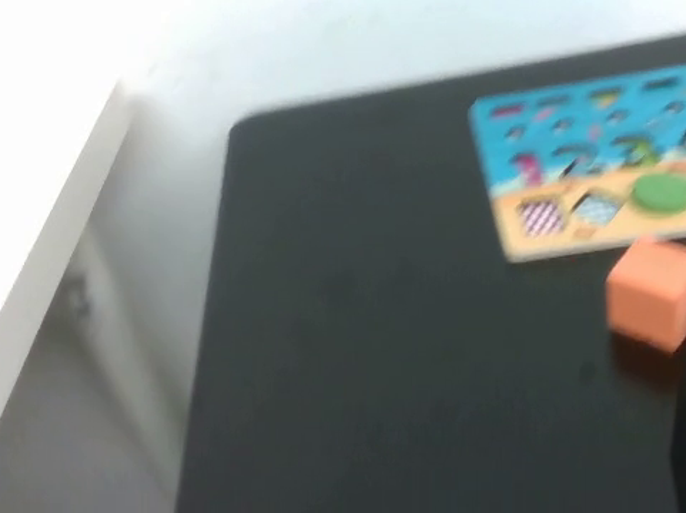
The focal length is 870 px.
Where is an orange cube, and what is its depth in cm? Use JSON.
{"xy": [658, 285], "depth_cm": 40.8}
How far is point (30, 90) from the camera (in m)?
0.680
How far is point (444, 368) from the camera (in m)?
0.425
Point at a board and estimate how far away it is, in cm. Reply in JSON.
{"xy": [565, 150], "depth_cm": 57.4}
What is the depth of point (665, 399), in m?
0.393
